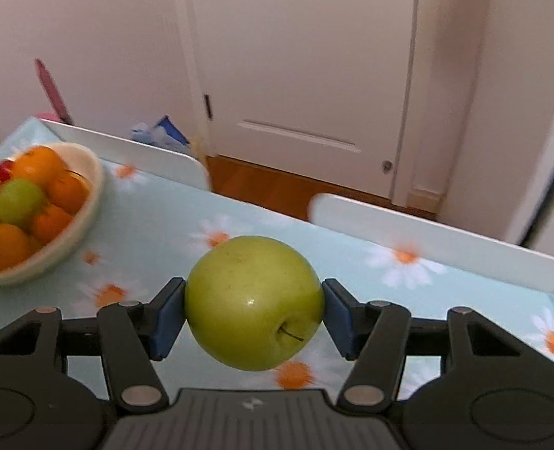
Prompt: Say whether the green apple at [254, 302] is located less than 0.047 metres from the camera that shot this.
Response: nope

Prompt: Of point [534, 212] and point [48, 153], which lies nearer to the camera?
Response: point [534, 212]

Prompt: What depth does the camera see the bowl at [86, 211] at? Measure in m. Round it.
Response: approx. 0.30 metres

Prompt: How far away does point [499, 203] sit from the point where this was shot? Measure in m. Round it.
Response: approx. 0.39 metres

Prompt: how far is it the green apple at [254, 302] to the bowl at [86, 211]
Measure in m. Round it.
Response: approx. 0.24 metres

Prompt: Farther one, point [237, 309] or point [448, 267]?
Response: point [448, 267]

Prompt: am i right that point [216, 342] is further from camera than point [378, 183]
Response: nope

